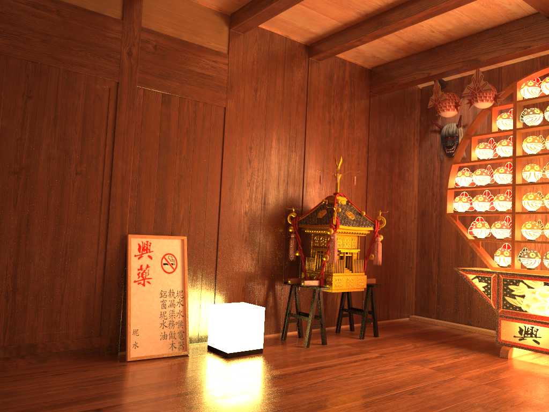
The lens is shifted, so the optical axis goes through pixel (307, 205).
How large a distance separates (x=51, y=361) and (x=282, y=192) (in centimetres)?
204

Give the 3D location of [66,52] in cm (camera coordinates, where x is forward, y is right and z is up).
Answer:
(294, -150, 95)

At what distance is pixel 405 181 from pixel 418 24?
5.74ft

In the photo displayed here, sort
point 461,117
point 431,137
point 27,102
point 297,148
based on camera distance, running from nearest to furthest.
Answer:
point 27,102, point 297,148, point 461,117, point 431,137

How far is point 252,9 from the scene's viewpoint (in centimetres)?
346

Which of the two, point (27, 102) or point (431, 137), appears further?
point (431, 137)

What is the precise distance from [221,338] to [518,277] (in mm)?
2195

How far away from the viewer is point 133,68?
3.20 metres

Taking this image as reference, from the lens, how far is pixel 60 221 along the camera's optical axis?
2907 millimetres

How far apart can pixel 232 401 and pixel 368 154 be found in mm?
2930

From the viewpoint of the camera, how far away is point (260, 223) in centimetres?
385

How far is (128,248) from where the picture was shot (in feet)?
10.2

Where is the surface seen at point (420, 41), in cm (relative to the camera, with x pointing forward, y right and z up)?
(406, 97, 141)

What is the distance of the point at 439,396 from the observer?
2539 mm

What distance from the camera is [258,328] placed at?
327cm

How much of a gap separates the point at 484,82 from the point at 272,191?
187cm

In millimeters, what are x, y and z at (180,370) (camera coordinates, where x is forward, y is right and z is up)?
(2799, -749, -974)

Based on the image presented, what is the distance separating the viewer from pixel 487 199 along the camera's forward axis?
3.92 metres

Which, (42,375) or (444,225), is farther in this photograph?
(444,225)

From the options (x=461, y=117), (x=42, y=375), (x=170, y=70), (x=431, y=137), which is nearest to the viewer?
(x=42, y=375)

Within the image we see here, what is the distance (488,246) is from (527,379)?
1740 millimetres

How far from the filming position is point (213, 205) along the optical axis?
3.57 m

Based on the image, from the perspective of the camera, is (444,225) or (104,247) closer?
(104,247)
